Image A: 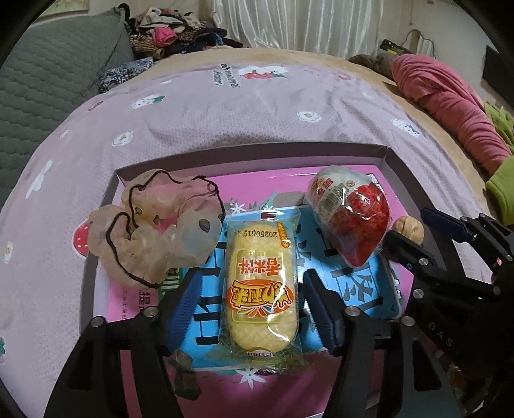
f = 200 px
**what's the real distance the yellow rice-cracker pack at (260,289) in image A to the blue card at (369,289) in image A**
9.0 cm.

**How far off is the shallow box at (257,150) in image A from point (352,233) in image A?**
11.3 cm.

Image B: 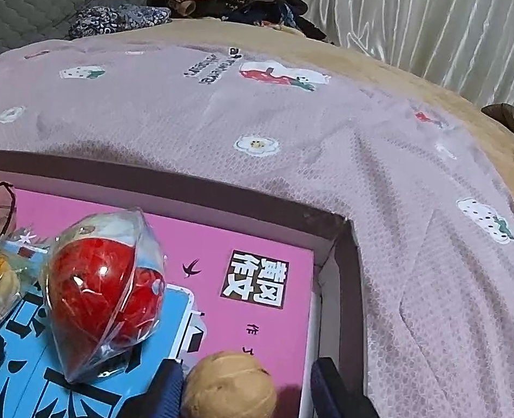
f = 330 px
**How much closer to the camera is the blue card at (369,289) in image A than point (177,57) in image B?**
37.8 cm.

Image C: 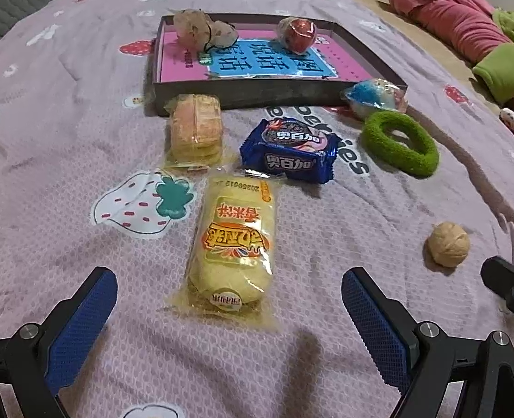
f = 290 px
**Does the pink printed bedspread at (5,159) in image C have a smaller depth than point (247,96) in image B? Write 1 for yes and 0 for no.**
1

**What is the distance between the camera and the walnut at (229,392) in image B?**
9.7 cm.

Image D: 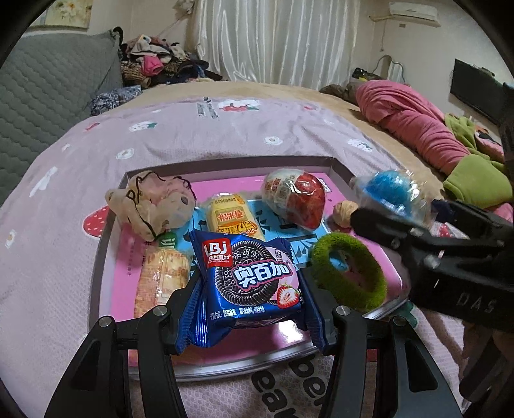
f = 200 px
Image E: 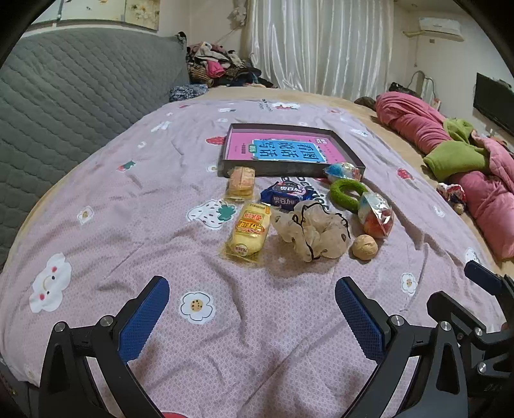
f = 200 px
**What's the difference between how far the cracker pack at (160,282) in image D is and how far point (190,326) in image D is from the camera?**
4.9 cm.

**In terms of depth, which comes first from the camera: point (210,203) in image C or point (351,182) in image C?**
Point (210,203) in image C.

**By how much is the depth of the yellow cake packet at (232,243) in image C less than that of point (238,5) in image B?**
124.4 cm.

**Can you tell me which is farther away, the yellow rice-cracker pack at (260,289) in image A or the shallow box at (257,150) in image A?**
The shallow box.

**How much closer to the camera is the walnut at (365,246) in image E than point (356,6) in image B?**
161.6 cm.

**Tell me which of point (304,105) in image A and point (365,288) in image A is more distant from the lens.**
Point (304,105) in image A.

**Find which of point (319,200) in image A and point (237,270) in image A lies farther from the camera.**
Point (319,200) in image A.

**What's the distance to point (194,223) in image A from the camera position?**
12.1 cm.

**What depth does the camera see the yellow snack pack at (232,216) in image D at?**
17.7 cm.

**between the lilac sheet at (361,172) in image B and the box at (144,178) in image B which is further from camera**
The lilac sheet.

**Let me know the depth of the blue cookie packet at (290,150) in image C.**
20.2 cm.

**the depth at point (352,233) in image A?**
11.7 cm.

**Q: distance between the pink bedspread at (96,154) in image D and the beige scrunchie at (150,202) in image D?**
28.1 cm.

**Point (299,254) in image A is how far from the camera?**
14.4 cm.

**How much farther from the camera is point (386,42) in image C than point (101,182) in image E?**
14.6 cm.

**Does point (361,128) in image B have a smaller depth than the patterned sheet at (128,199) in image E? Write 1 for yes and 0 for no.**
0

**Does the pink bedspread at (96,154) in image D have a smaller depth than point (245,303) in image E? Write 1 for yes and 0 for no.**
0

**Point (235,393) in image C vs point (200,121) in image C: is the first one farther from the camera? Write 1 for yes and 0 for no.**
0

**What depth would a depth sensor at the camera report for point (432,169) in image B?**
33.0 cm.

